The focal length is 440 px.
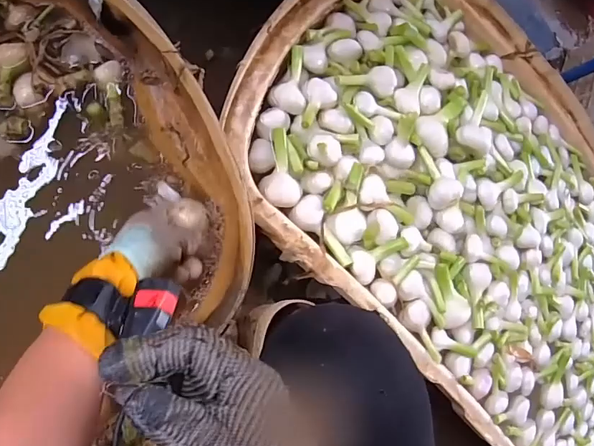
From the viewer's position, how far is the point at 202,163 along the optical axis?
471 millimetres

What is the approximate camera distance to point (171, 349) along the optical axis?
0.201 meters

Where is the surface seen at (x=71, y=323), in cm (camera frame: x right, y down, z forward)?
(-16.5, 7.0, 28.8)

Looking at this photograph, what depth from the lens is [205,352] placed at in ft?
0.678

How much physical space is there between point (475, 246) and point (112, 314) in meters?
0.528

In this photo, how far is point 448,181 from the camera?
0.612 meters

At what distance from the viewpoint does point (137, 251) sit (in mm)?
374

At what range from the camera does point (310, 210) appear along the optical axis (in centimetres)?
57.2

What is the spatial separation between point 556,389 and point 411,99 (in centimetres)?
55.6

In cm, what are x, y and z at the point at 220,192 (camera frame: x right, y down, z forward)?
(-8.2, -3.4, 47.7)

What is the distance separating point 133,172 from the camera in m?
0.485

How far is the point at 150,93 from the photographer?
1.517 feet

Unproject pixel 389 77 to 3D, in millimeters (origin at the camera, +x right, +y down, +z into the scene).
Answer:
(142, -217, 622)

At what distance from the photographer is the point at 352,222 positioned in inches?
23.03
